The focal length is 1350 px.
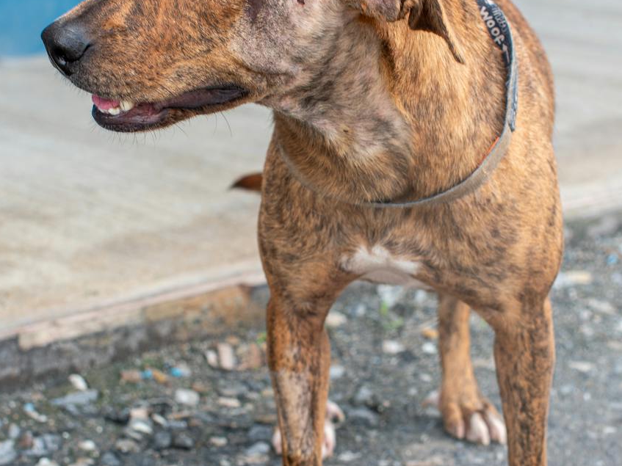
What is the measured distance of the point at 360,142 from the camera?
8.35ft

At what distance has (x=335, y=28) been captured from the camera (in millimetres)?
2416

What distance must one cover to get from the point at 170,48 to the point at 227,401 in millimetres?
1673

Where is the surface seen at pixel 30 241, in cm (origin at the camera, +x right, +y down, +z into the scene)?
(-90, 3, 436)

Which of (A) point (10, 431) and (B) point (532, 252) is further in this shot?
(A) point (10, 431)

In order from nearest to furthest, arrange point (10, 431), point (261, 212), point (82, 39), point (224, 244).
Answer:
point (82, 39), point (261, 212), point (10, 431), point (224, 244)

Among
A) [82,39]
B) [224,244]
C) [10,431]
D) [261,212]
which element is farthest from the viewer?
[224,244]

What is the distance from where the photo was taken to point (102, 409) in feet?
12.1

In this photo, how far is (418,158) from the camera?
8.39ft

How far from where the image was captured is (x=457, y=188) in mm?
2581

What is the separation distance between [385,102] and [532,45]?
2.72ft

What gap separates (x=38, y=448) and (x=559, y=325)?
5.71 ft

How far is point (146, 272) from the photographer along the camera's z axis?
13.5 ft

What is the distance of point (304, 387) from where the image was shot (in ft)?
9.34

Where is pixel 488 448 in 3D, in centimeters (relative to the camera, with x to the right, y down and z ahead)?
(48, 58, 360)

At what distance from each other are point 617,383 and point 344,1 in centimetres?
197

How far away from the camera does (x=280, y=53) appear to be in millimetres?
2388

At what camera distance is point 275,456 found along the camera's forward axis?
3555mm

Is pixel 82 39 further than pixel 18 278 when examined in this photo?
No

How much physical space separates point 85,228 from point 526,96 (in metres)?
2.07

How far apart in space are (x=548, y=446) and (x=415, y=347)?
70cm

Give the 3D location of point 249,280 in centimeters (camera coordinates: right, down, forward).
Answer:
(-19, 14, 409)

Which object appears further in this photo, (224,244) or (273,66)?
(224,244)
